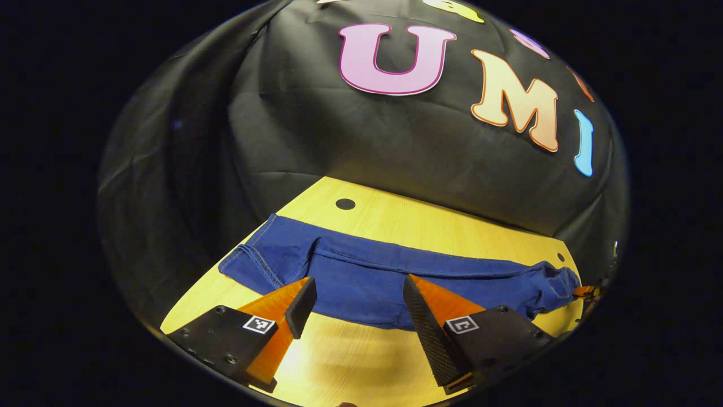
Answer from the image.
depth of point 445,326 0.061 metres
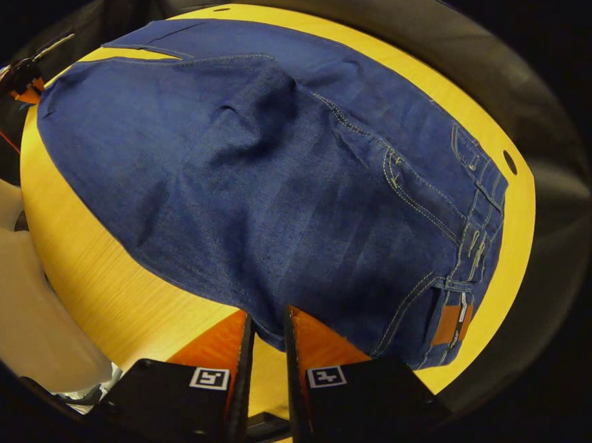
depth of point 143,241 0.142 metres
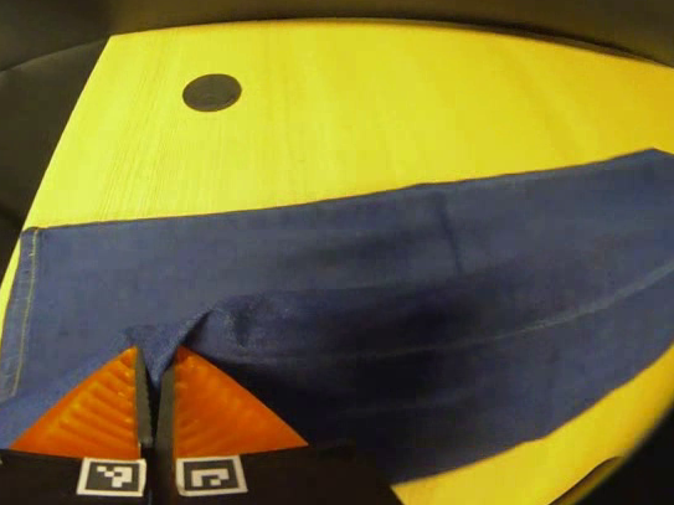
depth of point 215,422 0.096 metres
